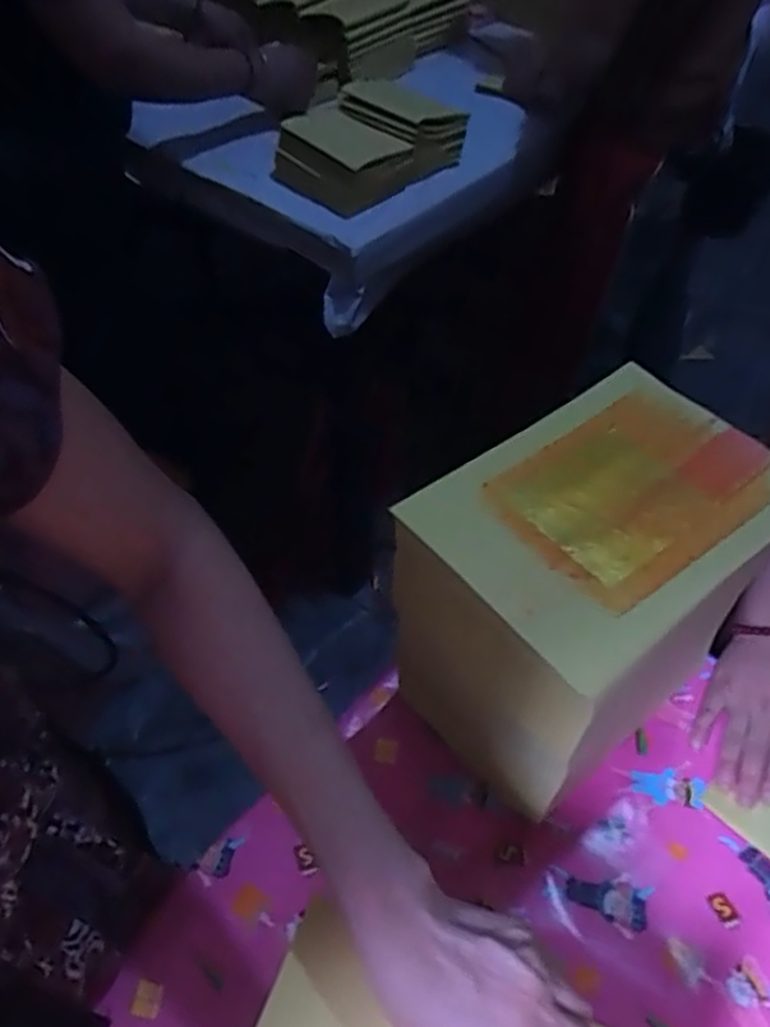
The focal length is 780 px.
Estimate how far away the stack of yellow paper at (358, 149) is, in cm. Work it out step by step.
Opposite edges: (288, 189), (450, 106)
Actual span ≈ 25.8 cm
Span in pixels = √((450 − 288)² + (189 − 106)²) = 182 px
Depth = focal length × actual span / span in pixels = 780 × 25.8 / 182 = 110.6 cm
